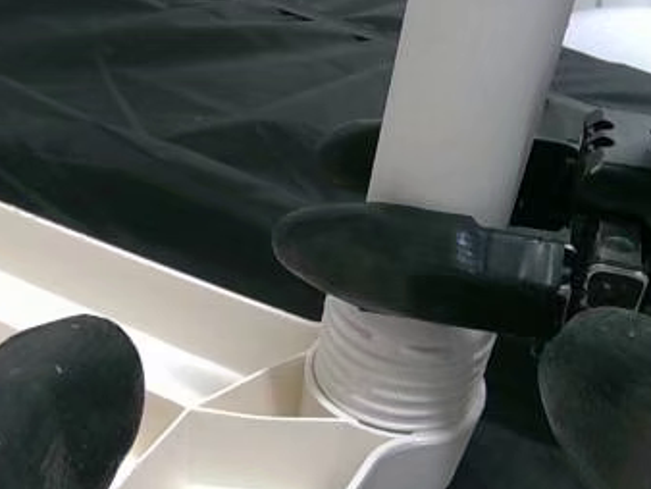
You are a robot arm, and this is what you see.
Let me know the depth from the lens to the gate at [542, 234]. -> This photo doesn't show any gate.
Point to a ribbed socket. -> [397, 376]
